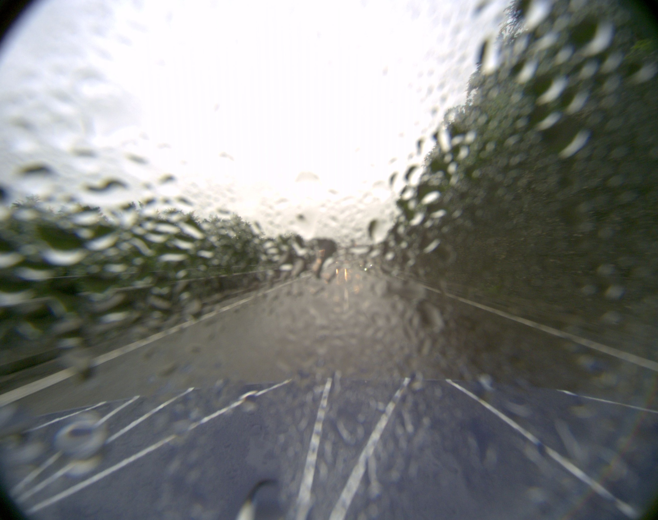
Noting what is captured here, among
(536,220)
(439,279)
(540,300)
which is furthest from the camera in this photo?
(439,279)

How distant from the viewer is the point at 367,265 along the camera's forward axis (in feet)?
113

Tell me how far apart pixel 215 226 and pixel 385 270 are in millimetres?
25099

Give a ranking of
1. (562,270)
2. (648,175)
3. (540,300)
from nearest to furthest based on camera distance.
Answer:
(648,175) < (562,270) < (540,300)

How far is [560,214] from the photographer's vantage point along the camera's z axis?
6623mm

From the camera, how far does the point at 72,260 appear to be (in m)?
8.68

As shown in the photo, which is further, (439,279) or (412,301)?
(439,279)

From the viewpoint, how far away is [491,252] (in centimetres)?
945

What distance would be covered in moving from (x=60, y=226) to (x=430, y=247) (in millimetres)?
26601

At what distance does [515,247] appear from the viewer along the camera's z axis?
812cm

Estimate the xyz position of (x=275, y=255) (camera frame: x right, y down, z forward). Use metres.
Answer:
(-12.36, -1.71, 51.98)

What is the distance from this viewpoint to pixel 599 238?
542 cm

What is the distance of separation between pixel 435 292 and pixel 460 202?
21.5 feet

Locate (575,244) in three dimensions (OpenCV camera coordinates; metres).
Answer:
(6.35, -0.46, 5.98)

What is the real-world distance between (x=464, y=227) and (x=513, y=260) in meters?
4.67

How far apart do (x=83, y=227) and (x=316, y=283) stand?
2410cm

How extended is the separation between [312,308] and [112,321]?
16.5ft

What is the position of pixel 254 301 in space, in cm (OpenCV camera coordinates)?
(-314, 159, 957)

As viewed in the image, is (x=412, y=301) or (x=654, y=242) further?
(x=412, y=301)

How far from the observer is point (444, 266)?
1354 cm

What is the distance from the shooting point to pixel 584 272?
5610mm

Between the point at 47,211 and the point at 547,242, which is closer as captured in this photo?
the point at 547,242

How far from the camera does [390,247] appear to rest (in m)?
36.0
